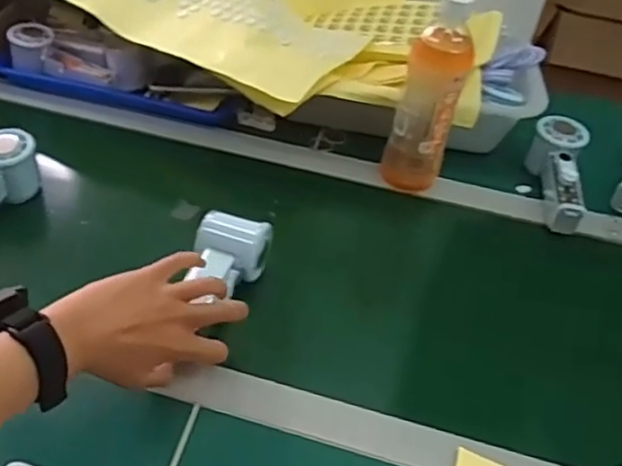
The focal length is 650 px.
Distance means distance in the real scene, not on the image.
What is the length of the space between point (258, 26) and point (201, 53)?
0.312ft

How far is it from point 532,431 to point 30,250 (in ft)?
2.13

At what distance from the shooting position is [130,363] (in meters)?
0.47

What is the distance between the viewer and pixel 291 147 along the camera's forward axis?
2.599ft

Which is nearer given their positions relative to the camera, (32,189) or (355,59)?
(32,189)

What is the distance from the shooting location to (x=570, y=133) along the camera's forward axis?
790 mm

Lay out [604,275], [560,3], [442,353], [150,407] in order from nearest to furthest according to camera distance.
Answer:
[150,407] → [604,275] → [442,353] → [560,3]

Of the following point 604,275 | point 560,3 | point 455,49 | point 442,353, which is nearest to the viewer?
point 455,49

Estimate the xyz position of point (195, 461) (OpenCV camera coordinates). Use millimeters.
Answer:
(-87, 172, 485)

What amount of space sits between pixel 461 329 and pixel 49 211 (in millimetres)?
617

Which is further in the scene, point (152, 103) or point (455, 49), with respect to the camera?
point (152, 103)

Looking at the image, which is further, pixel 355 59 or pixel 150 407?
pixel 355 59

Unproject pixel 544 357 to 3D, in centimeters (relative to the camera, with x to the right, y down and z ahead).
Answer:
(30.3, 16.3, 89.8)

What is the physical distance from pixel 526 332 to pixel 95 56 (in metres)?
0.68

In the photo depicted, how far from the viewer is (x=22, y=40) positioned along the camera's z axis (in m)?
0.79

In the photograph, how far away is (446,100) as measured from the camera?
0.69 metres

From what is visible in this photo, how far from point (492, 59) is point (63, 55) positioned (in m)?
0.54

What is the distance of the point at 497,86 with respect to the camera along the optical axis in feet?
2.73

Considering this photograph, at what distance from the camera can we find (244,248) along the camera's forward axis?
583 millimetres

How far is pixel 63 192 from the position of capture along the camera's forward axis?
27.44 inches

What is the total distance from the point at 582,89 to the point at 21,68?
1988 mm

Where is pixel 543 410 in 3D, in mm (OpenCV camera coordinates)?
(291, 224, 866)

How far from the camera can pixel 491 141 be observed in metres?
0.82
